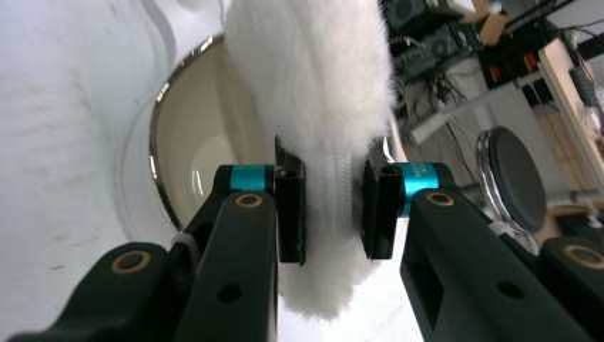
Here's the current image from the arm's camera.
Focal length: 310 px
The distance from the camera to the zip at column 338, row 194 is 10 centimetres.
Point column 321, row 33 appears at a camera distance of 10 centimetres.
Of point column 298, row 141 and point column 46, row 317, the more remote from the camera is point column 46, row 317.
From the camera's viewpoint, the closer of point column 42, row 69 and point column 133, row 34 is point column 42, row 69.
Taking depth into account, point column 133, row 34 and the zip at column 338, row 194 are 20 centimetres apart.
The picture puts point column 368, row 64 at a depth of 11 centimetres.
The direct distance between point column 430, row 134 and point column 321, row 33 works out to 157 centimetres.
